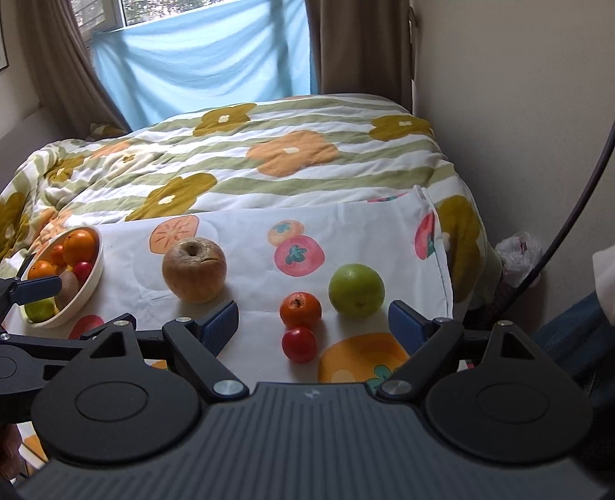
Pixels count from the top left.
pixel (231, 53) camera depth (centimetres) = 126
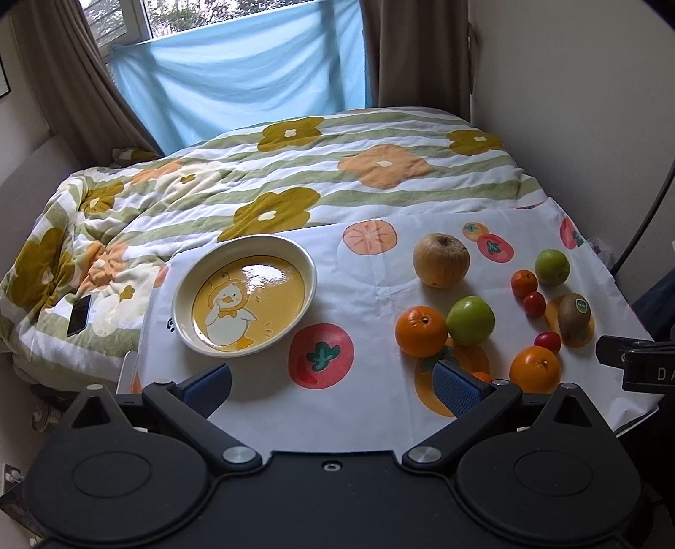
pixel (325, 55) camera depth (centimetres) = 124
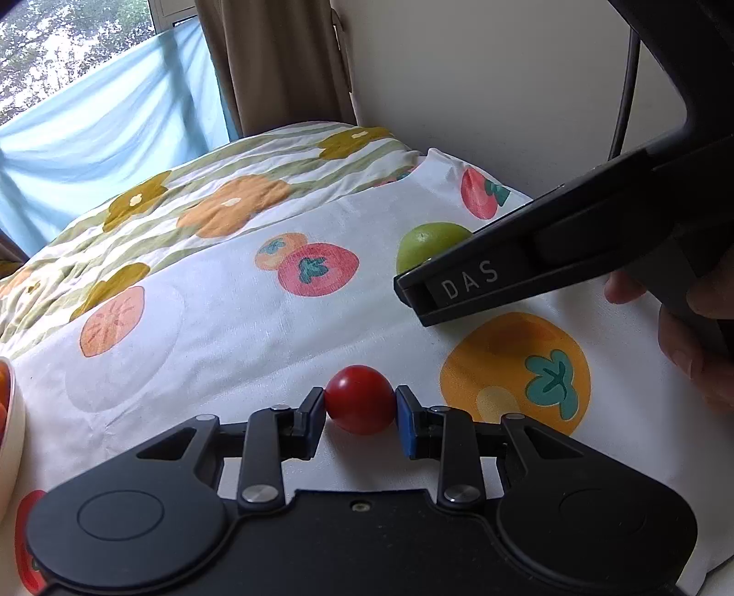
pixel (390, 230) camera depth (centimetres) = 27
